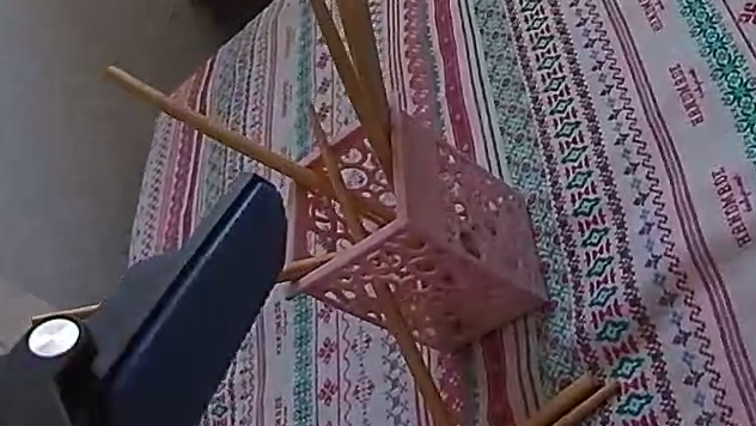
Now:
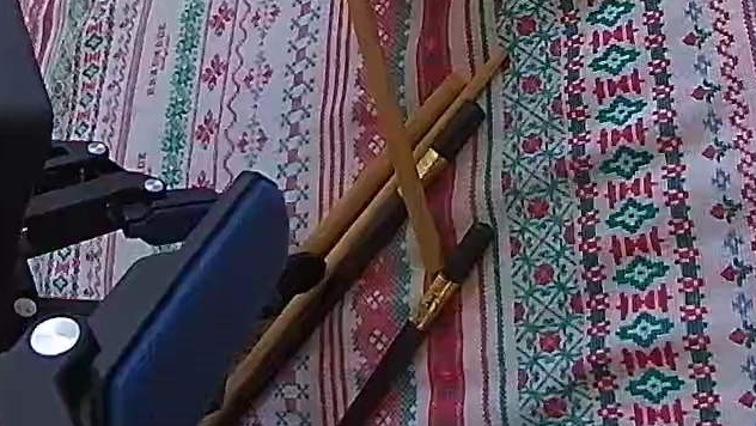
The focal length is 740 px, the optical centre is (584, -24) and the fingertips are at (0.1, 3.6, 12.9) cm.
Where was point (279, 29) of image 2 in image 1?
[376, 400]
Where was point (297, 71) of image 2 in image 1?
out of view
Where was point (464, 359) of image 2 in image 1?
out of view
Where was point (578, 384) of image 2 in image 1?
out of view
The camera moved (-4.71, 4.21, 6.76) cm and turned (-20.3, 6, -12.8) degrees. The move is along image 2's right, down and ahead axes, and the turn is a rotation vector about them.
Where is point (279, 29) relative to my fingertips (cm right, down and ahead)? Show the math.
Match in image 1: (376, 400)
Lens distortion: too large to triangulate
Depth by eye ≈ 30.5 cm
Right of the camera ≈ -13.4 cm
Down from the camera ≈ 2.3 cm
Offset = (right, down, depth) − fingertips = (-13.4, 2.3, 30.5) − (0.1, 3.6, 12.9) = (-13.5, -1.3, 17.6) cm
Between the fingers? no
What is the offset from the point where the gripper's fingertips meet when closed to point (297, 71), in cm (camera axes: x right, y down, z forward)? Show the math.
Match in image 1: out of view, so can't triangulate
Depth by eye ≈ 29.0 cm
Right of the camera ≈ -12.0 cm
Down from the camera ≈ 3.9 cm
Offset = (right, down, depth) − fingertips = (-12.0, 3.9, 29.0) − (0.1, 3.6, 12.9) = (-12.1, 0.3, 16.1) cm
Between the fingers? no
